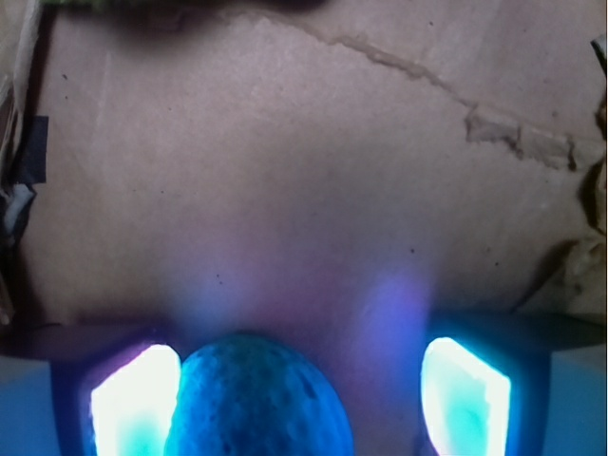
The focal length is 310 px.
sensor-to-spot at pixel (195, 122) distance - 5.6 cm
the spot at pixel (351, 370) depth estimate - 6.4 cm
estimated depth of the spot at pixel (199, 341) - 6.6 cm
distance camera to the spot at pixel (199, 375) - 6.3 cm
